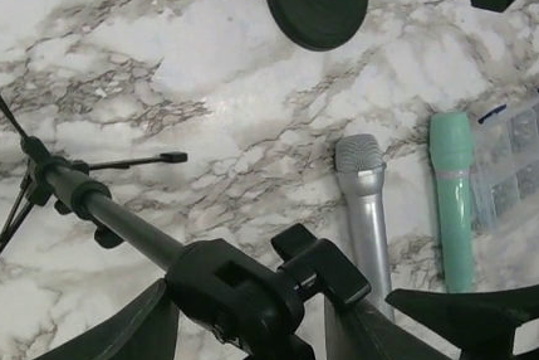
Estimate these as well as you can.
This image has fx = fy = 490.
Suppose the lens faces north horizontally: is the silver microphone at [359, 166] more to the east or west of the image centre?
east
If the silver microphone at [359, 166] should be pushed toward the green microphone at [449, 135], do the fingers go on its left or right side in the camera image?
left
Shifting the gripper to the camera's right: is that moving closer to the green microphone at [449, 135]?
yes
